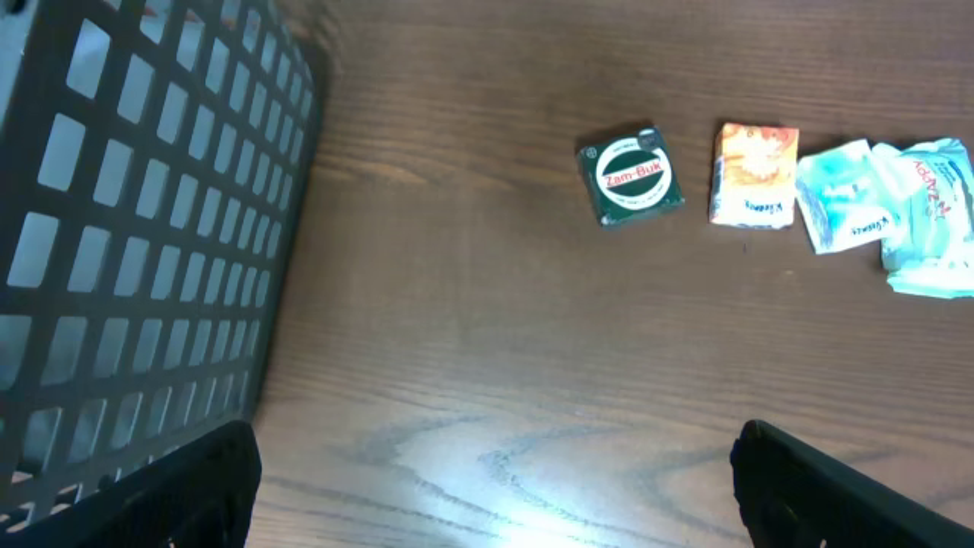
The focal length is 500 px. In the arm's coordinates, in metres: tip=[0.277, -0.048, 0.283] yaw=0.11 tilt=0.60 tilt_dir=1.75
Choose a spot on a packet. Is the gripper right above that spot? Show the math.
Packet: pixel (929, 251)
Going straight down, the gripper lands at: (505, 374)
Error right in the image ≈ 0.296 m
Error up in the image ≈ 0.089 m
Image right, in the arm's axes = (cos(yaw), sin(yaw)) = (cos(0.11), sin(0.11)) = (0.994, 0.110)
Image up, in the arm's axes = (-sin(yaw), cos(yaw)) = (-0.110, 0.994)
Move = error right × image right + error up × image up = 0.296 × (0.994, 0.110) + 0.089 × (-0.110, 0.994) = (0.284, 0.121) m
Goal = tip + move = (0.277, -0.048) + (0.284, 0.121) = (0.561, 0.073) m
Distance to move = √(0.284² + 0.121²) = 0.309 m
Lined up (within 0.02 m)? 0.309 ≥ 0.02, so no
